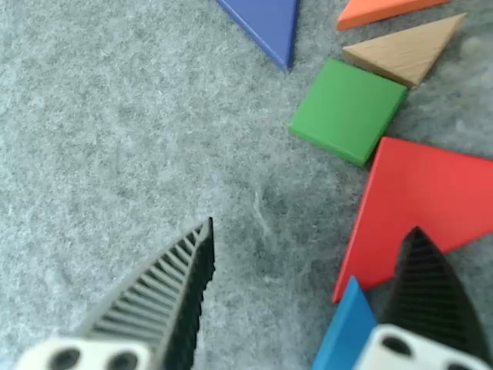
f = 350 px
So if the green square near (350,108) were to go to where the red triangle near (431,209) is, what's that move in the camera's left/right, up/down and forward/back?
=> 2.5 centimetres right, 4.0 centimetres down, 1.4 centimetres back
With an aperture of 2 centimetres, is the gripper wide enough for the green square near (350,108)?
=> No
